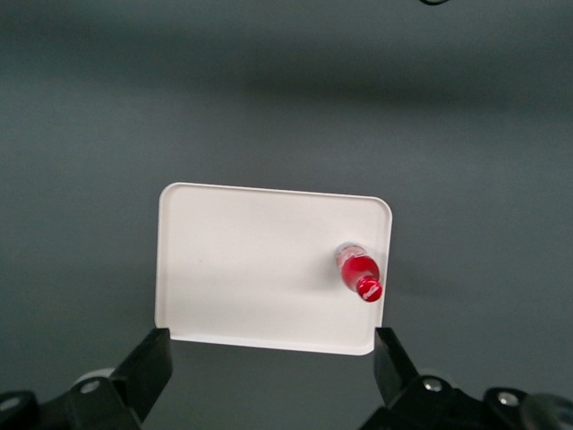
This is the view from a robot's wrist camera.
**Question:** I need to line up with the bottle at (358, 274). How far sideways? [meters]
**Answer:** 0.093 m right

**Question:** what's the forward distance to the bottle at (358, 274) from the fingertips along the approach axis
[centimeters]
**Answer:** 27.3 cm

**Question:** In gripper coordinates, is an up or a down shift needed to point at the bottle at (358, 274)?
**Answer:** down

